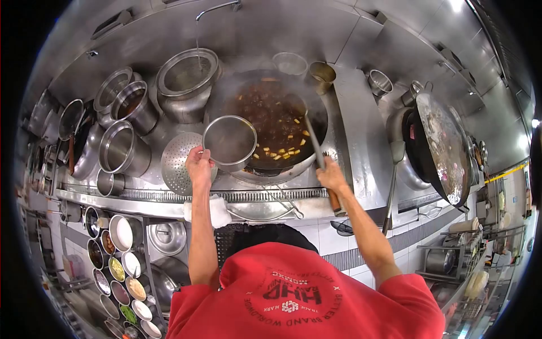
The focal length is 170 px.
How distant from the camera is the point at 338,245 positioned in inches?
55.57

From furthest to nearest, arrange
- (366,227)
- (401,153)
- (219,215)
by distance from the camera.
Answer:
(401,153) > (219,215) > (366,227)

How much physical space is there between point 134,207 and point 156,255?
0.720 m

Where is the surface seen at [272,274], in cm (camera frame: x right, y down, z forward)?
(-1.1, 19.8, 27.1)

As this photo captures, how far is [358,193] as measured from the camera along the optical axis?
0.734 metres

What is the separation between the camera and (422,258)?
142.2 centimetres

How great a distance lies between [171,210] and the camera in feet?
1.867

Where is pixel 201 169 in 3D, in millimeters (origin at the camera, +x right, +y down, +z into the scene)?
(-186, 9, 387)

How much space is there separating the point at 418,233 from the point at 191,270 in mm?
2413

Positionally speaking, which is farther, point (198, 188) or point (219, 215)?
point (219, 215)

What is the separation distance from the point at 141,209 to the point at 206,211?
1.442 feet

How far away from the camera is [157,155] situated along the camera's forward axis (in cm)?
71.2

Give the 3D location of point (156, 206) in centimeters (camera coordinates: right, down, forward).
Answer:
(-51.2, 16.6, 57.5)

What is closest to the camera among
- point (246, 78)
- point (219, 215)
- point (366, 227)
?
point (366, 227)

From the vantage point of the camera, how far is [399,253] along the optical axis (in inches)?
57.04

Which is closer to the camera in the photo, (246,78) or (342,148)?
(246,78)

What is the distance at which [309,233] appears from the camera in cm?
139.5

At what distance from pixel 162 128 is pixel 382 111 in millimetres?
1358

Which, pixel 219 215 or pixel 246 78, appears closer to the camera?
pixel 219 215

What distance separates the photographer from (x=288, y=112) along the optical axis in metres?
0.691

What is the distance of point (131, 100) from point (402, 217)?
1532mm

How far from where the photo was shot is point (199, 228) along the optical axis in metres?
0.359

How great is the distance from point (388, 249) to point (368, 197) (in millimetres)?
446
